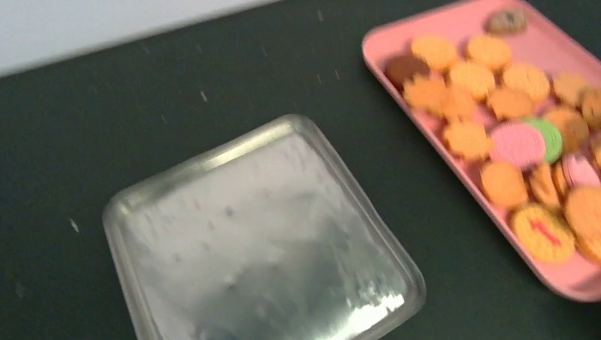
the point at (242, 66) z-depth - 38 centimetres
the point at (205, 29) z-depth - 41 centimetres
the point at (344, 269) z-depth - 27 centimetres
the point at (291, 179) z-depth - 31 centimetres
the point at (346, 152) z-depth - 33 centimetres
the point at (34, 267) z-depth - 27 centimetres
